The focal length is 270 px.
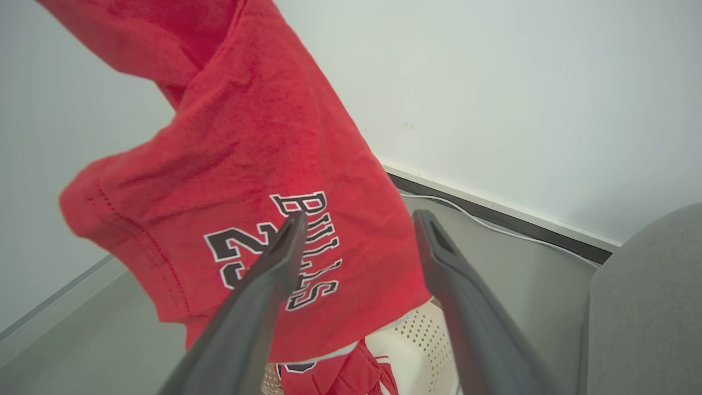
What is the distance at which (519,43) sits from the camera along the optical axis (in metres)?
0.42

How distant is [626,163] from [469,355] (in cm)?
53.2

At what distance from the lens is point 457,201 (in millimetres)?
642

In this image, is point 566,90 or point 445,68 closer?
point 566,90

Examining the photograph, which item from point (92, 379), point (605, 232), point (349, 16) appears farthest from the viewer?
point (349, 16)

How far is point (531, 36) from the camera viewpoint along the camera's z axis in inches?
15.91

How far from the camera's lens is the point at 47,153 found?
1.243 feet

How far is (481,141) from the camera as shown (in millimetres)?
534

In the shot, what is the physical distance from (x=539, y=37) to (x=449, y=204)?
0.37 m

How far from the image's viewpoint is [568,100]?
41.3 centimetres

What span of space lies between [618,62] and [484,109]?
0.629 feet

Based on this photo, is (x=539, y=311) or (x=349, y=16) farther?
(x=349, y=16)

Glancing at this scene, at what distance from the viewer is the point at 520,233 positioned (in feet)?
1.90

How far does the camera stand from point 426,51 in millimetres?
516

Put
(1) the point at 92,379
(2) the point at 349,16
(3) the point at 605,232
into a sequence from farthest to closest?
(2) the point at 349,16 > (3) the point at 605,232 > (1) the point at 92,379

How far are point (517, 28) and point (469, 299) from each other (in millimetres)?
500

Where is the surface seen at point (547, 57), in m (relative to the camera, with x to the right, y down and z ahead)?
(0.301, -0.212, 0.404)

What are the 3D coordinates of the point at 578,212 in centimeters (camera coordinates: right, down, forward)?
(41.4, 2.9, 48.1)

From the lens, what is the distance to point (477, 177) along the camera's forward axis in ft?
1.90

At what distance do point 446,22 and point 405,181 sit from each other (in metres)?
0.36

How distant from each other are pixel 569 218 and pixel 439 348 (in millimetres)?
364

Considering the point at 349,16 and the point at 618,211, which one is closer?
the point at 618,211

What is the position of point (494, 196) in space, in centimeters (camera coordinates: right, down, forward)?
(30.6, 0.2, 57.4)
